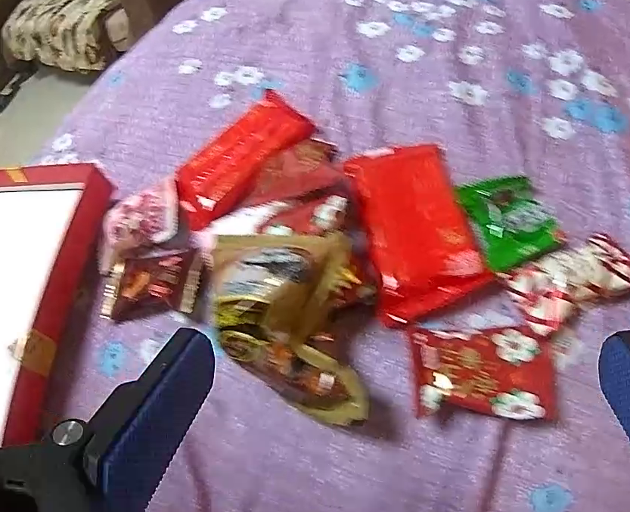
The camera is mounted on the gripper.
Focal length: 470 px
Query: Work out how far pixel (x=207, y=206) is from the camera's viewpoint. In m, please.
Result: 0.295 metres
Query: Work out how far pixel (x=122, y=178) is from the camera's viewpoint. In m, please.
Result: 0.350 metres
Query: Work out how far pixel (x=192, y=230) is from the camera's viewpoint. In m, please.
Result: 0.303 metres
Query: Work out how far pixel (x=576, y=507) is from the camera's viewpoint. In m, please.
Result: 0.165 metres
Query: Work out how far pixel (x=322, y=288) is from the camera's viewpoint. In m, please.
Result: 0.227 metres
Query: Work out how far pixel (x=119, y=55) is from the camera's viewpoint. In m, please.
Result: 1.556 metres
